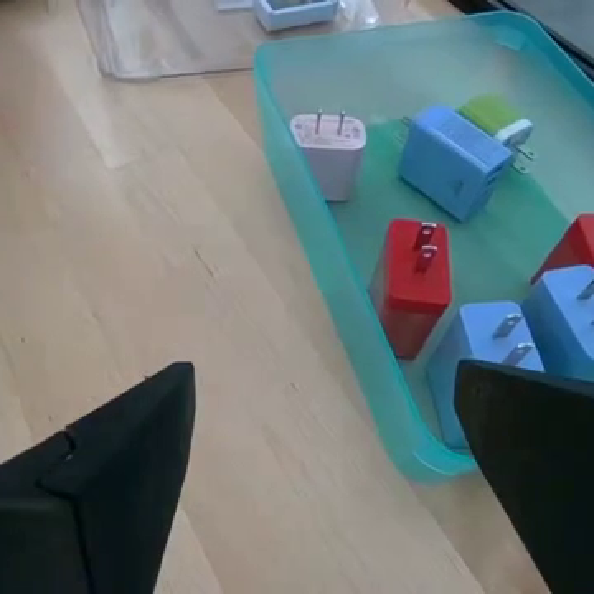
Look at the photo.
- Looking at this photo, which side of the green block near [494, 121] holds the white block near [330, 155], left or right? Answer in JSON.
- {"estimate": "left"}
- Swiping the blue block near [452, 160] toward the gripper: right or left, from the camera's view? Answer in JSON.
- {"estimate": "left"}
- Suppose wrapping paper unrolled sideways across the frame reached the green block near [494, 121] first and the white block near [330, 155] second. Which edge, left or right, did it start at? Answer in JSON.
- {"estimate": "right"}
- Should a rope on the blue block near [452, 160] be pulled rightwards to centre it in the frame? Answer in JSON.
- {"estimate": "no"}
